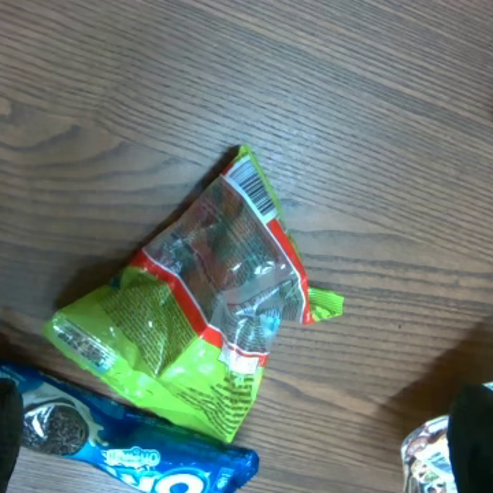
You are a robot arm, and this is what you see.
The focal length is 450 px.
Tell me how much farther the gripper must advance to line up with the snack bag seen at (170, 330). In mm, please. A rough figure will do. Estimated 143 millimeters.
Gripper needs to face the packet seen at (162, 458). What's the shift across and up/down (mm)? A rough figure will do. Just 41 millimeters left and 162 millimeters down.
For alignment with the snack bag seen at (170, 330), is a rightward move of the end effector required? no
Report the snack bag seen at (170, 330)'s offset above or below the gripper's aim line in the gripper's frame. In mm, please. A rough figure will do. You'd move 87 millimeters down.
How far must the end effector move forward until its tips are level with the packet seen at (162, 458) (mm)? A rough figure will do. Roughly 116 millimeters ahead of the tips.
